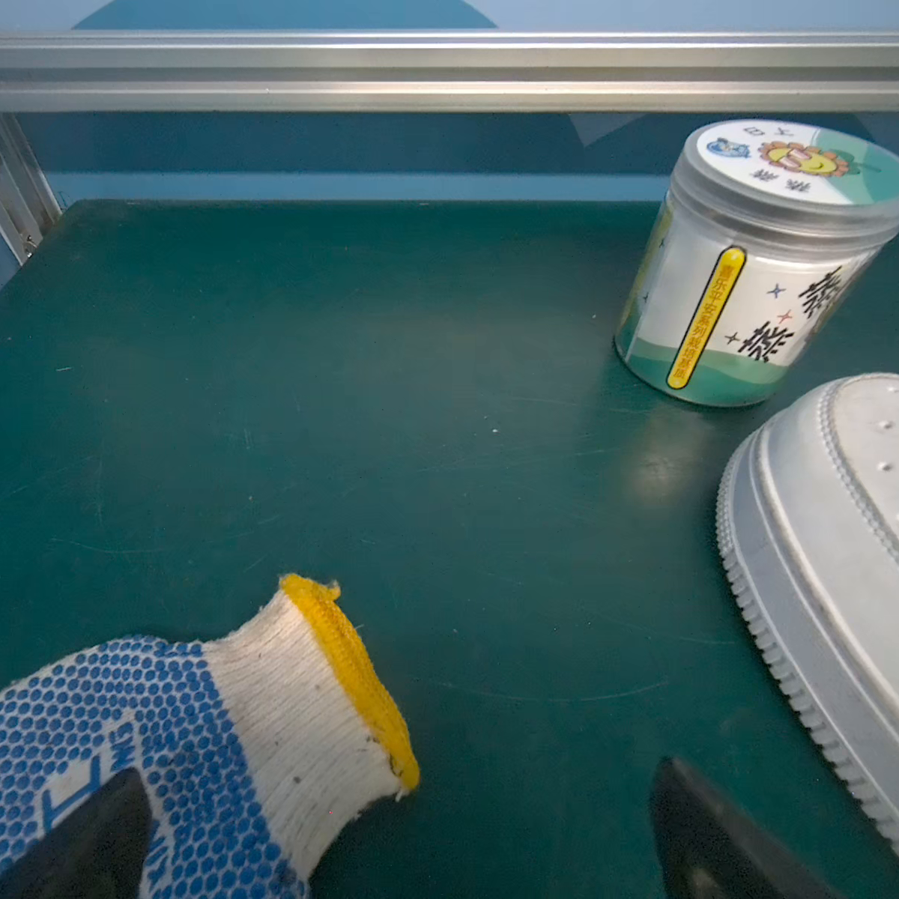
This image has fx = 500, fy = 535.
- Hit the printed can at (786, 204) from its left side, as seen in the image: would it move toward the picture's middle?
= no
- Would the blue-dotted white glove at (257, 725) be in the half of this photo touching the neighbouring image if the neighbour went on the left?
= yes
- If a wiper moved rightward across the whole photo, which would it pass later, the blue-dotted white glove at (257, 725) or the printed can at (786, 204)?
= the printed can
